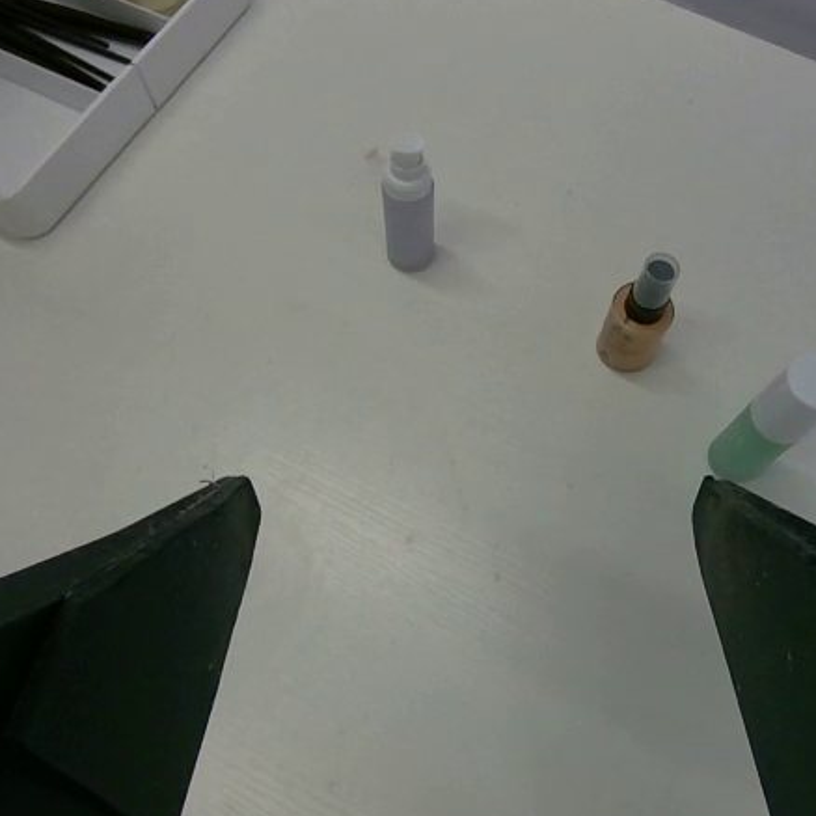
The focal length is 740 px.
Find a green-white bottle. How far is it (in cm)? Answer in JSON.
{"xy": [809, 390], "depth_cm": 33.3}
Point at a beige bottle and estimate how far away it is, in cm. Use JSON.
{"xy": [639, 315], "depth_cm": 40.9}
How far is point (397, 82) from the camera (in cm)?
54.9
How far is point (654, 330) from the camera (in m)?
0.415
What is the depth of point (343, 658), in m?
0.390
